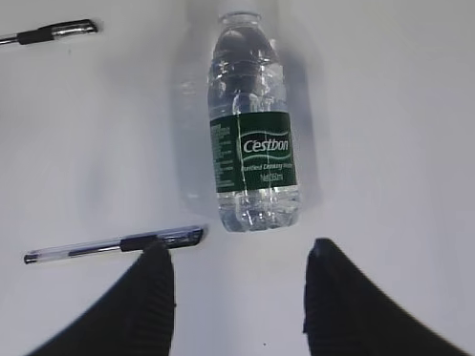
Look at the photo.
wrist-cam vertical offset from the tool axis to the white cap	34 millimetres up.
the white cap lateral offset relative to the gripper	6 millimetres right.
the white cap approach depth from the fingertips	260 millimetres.
